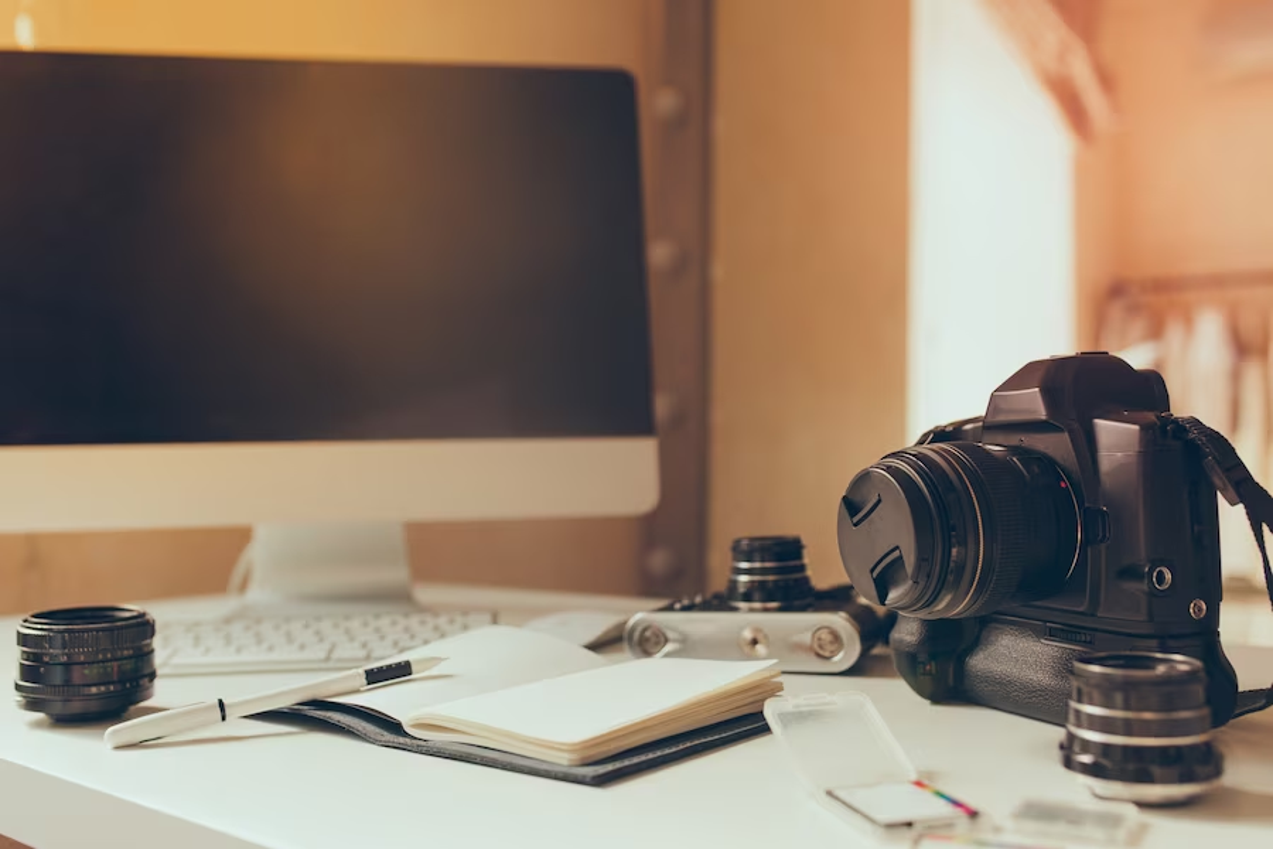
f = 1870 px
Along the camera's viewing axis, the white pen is 81.7 centimeters out.
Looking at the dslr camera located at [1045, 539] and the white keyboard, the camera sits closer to the dslr camera.
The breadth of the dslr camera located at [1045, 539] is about 15.0 centimeters.
